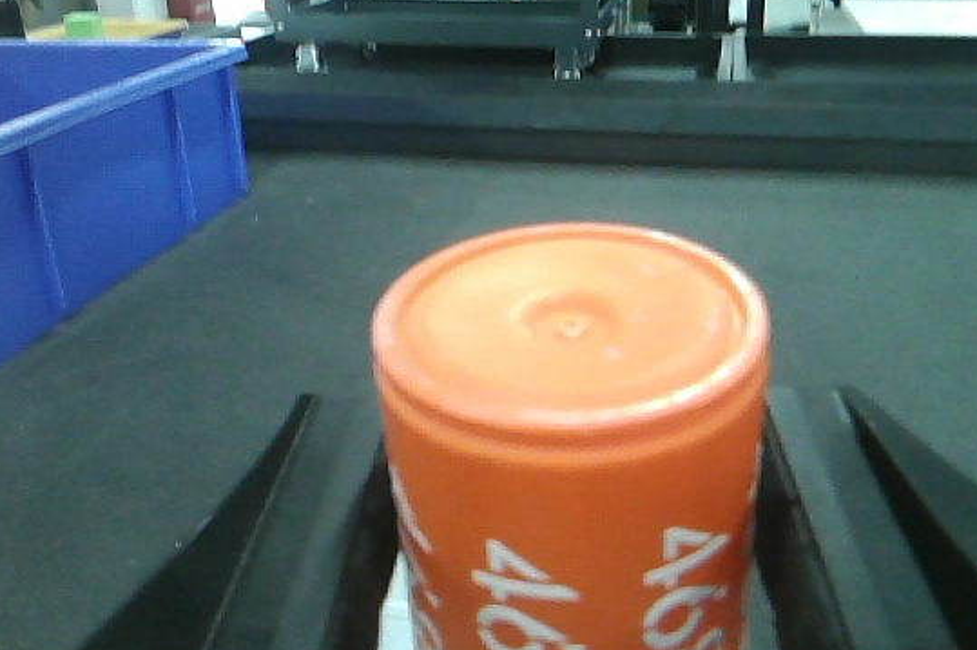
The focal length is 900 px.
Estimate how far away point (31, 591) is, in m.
0.463
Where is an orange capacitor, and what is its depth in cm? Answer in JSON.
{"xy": [570, 435], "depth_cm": 8.1}
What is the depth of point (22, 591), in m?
0.463
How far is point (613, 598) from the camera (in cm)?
8.9
